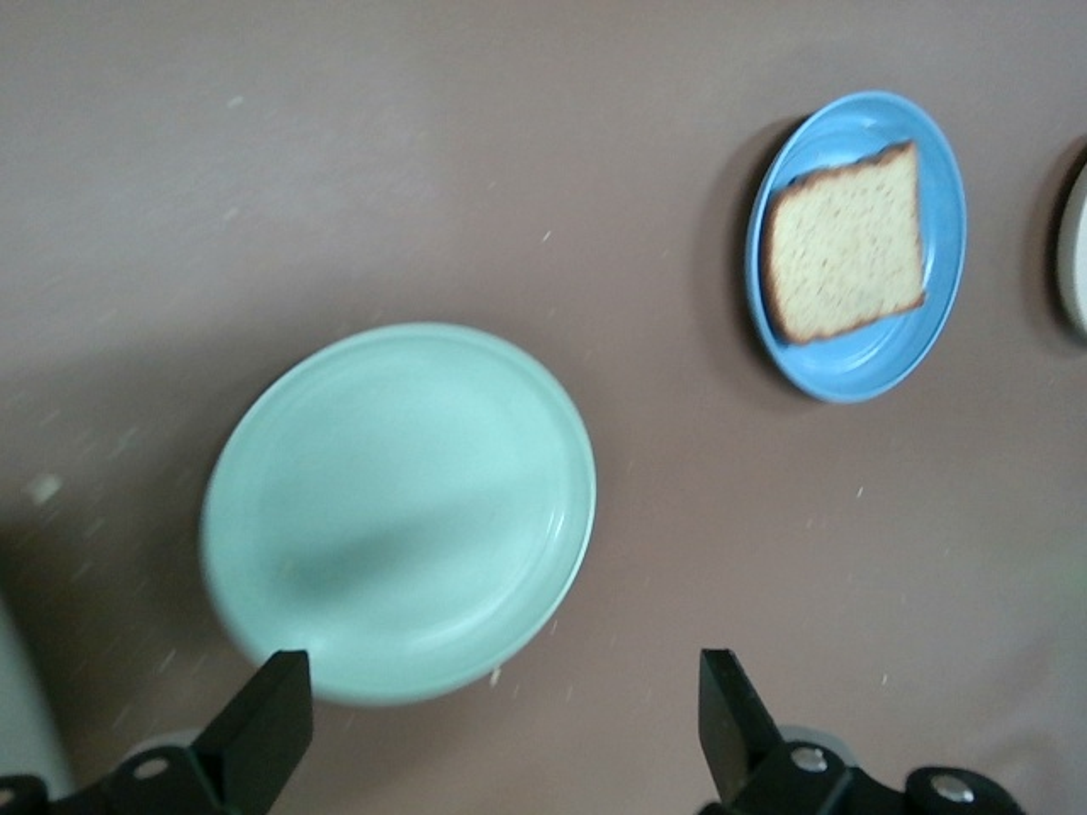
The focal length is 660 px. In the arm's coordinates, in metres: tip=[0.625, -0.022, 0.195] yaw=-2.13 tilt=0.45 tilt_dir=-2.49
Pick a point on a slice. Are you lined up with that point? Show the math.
Slice: pixel (844, 245)
Going straight down, the gripper lands at: (371, 455)
Offset right in the image ≈ 0.308 m
Offset up in the image ≈ 0.102 m
Image right, in the arm's axes = (cos(yaw), sin(yaw)) = (cos(-2.13), sin(-2.13)) = (-0.531, -0.848)
Image up, in the arm's axes = (-sin(yaw), cos(yaw)) = (0.848, -0.531)
Move = offset right × image right + offset up × image up = 0.308 × (-0.531, -0.848) + 0.102 × (0.848, -0.531) = (-0.077, -0.315) m
Target = tip + move = (0.625, -0.022) + (-0.077, -0.315) = (0.548, -0.337) m
Length of the move = √((-0.077)² + (-0.315)²) = 0.324 m
Lined up (within 0.02 m)? 0.324 ≥ 0.02, so no
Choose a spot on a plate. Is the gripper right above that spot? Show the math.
Plate: pixel (858, 365)
Going straight down, the gripper lands at: (371, 455)
Offset right in the image ≈ 0.347 m
Offset up in the image ≈ 0.017 m
Image right, in the arm's axes = (cos(yaw), sin(yaw)) = (cos(-2.13), sin(-2.13)) = (-0.531, -0.848)
Image up, in the arm's axes = (-sin(yaw), cos(yaw)) = (0.848, -0.531)
Move = offset right × image right + offset up × image up = 0.347 × (-0.531, -0.848) + 0.017 × (0.848, -0.531) = (-0.170, -0.303) m
Target = tip + move = (0.625, -0.022) + (-0.170, -0.303) = (0.455, -0.325) m
Length of the move = √((-0.170)² + (-0.303)²) = 0.347 m
Lined up (within 0.02 m)? 0.347 ≥ 0.02, so no
